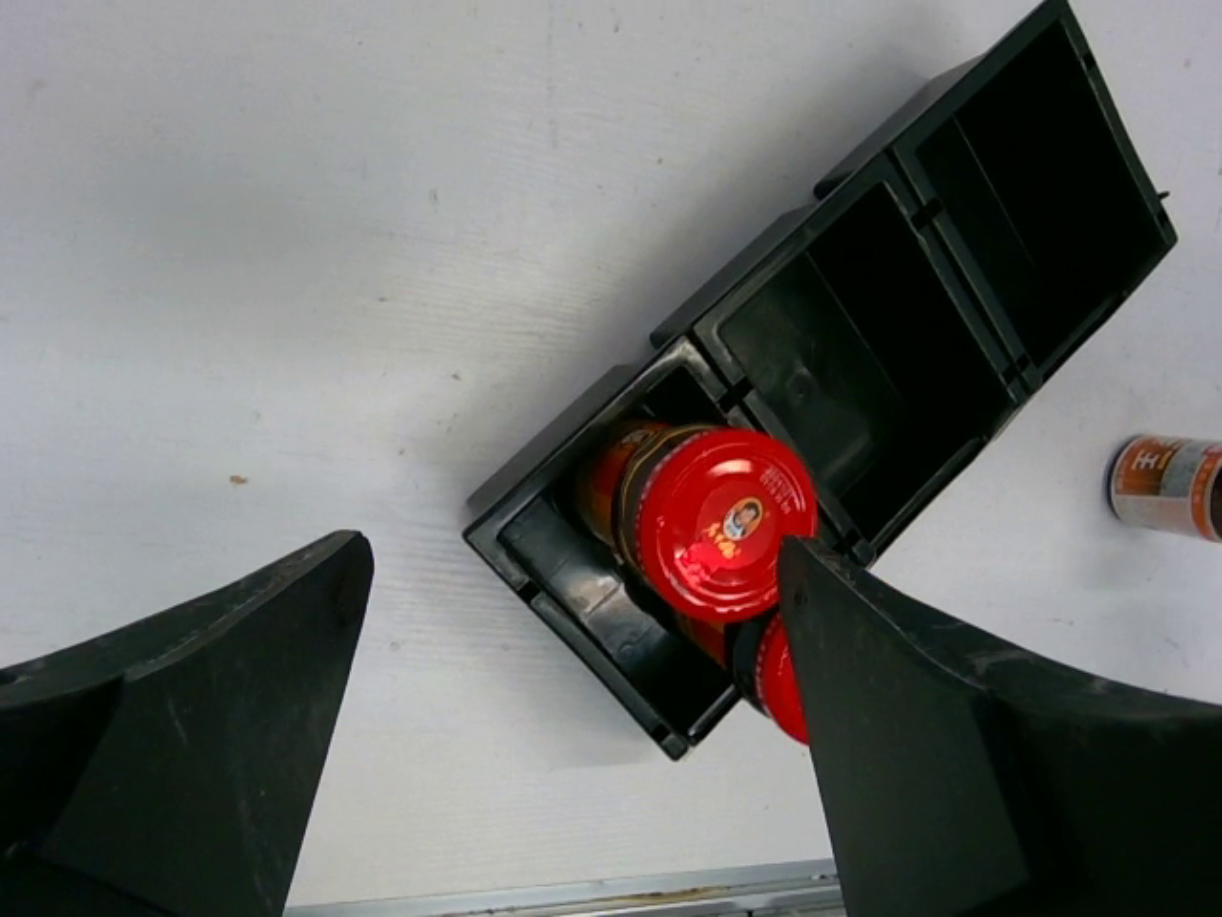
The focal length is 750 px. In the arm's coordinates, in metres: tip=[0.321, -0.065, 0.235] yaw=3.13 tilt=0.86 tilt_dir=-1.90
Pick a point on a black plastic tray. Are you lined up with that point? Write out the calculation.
Black plastic tray: at (888, 323)
Going straight down, the gripper lands at: (429, 464)
Gap right in the picture ≈ 0.230 m
Gap up in the picture ≈ 0.071 m
Picture right, in the arm's axes = (cos(yaw), sin(yaw)) = (cos(3.13), sin(3.13)) = (-1.000, 0.012)
Picture up, in the arm's axes = (-sin(yaw), cos(yaw)) = (-0.012, -1.000)
Move = gap right · picture right + gap up · picture up = 0.230 · (-1.000, 0.012) + 0.071 · (-0.012, -1.000) = (-0.231, -0.068) m
New position = tip + move = (0.321, -0.065) + (-0.231, -0.068) = (0.090, -0.133) m
Length of the move = √((-0.231)² + (-0.068)²) = 0.241 m
Lined up (within 0.02 m)? 0.241 ≥ 0.02, so no
